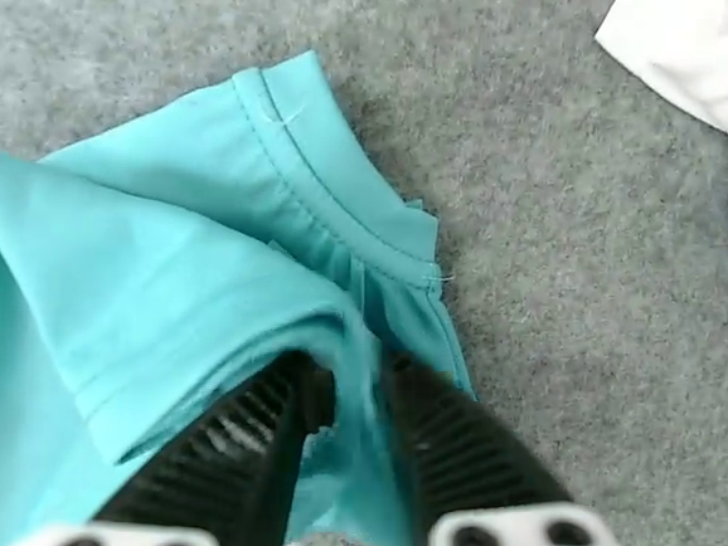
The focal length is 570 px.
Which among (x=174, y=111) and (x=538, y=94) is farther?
(x=538, y=94)

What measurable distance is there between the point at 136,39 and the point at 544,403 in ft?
0.56

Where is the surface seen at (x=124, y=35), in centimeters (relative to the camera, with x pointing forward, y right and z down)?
(16.7, -7.0, -6.9)

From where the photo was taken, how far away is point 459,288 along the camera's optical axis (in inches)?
7.25

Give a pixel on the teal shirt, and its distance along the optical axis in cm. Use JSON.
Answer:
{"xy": [159, 257], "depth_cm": 13.6}

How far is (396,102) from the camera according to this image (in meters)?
0.17

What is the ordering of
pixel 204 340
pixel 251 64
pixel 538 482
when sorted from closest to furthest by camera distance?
pixel 538 482 < pixel 204 340 < pixel 251 64

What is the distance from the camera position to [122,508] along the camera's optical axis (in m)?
0.08

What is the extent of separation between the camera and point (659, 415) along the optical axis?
0.20 m

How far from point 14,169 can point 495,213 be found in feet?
0.44

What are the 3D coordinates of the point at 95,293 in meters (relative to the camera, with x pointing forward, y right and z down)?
(0.137, -0.064, 0.005)

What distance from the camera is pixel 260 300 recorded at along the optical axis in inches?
5.13

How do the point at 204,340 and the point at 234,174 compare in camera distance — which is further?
the point at 234,174

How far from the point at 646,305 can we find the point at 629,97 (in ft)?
0.22

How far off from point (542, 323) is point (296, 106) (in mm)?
104

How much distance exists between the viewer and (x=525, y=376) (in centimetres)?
18.9

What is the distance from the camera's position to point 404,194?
0.587 feet

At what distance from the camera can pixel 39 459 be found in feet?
0.52
